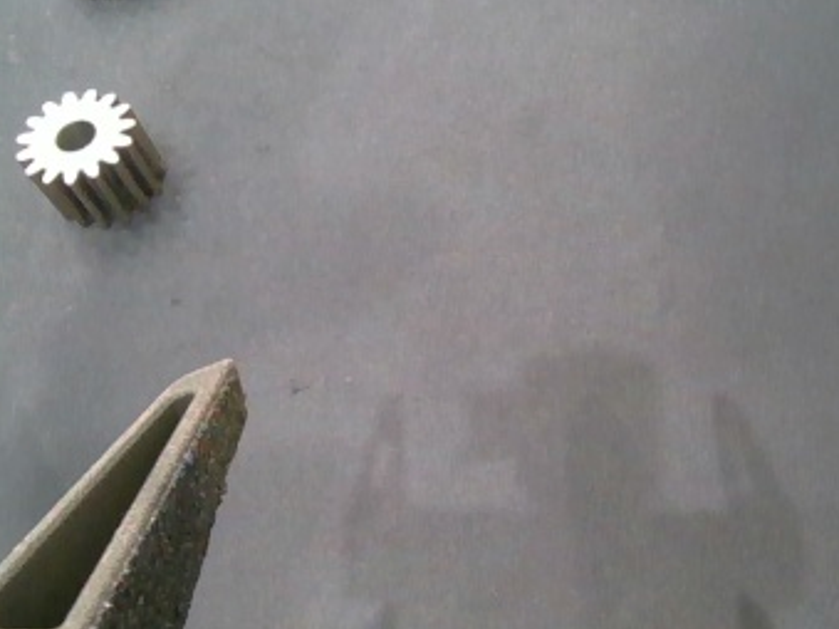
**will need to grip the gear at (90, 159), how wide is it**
4.0 cm

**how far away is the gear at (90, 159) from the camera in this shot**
27.4 cm

